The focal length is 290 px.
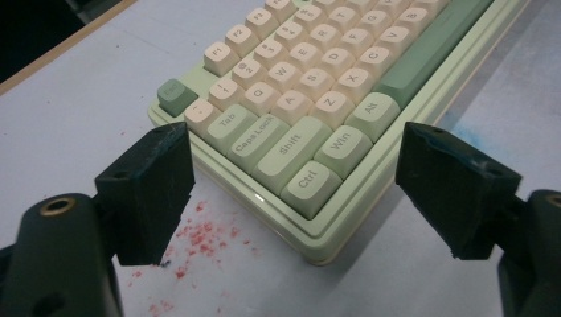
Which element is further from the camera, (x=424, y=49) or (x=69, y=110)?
(x=69, y=110)

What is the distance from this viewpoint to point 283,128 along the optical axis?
142 mm

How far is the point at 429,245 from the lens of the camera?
12.1 centimetres

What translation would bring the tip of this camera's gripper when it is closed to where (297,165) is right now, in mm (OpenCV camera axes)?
(3, 8, 22)

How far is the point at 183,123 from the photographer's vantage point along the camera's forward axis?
10.4 centimetres

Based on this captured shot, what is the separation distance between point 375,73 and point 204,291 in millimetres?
137

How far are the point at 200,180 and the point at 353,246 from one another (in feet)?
0.32

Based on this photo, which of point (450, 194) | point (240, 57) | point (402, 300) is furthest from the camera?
point (240, 57)

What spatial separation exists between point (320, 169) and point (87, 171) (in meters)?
0.18

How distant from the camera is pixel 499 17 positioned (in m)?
0.16

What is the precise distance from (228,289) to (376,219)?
0.250ft

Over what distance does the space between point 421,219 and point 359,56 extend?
9.2 centimetres

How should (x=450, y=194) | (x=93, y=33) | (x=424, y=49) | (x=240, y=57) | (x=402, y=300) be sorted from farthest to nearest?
(x=93, y=33), (x=240, y=57), (x=424, y=49), (x=402, y=300), (x=450, y=194)

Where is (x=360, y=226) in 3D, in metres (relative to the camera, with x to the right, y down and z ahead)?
(0.037, 0.031, 0.133)

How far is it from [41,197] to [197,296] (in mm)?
153

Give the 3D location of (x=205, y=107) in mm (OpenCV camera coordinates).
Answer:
(-41, -28, 156)

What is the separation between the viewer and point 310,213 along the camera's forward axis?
0.390 feet

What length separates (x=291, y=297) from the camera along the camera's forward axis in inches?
4.90

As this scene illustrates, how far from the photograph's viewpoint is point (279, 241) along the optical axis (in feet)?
0.46

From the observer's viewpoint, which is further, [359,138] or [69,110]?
[69,110]

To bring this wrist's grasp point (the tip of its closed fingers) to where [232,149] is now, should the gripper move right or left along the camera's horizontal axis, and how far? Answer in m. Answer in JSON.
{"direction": "left", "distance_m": 0.028}

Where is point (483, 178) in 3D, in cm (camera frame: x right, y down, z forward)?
(5.0, 0.5, 7.0)

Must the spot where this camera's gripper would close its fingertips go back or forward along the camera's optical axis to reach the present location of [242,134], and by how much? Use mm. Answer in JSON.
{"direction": "forward", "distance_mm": 41}

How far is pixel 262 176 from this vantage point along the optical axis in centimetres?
13.0

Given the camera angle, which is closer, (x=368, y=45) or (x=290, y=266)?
(x=290, y=266)

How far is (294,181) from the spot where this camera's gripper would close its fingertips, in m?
0.02

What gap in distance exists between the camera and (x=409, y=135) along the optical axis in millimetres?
96
